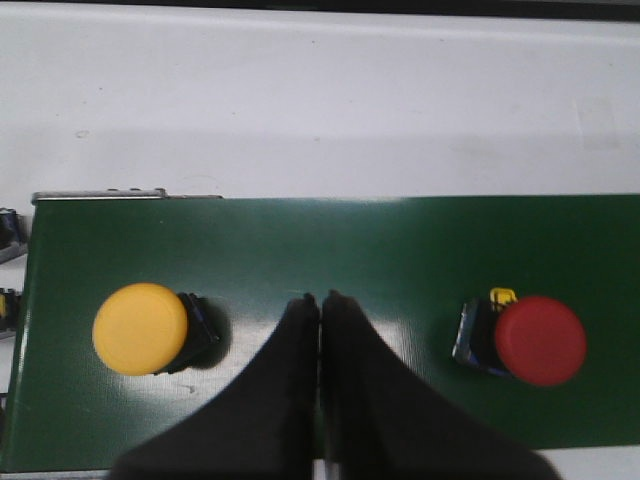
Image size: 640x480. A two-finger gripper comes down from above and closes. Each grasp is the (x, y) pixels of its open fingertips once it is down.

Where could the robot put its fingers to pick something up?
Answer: [[505, 280], [528, 406]]

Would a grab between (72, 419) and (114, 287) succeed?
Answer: No

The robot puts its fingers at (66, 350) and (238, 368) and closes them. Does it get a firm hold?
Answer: Yes

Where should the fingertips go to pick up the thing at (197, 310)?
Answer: [[141, 399], [176, 269]]

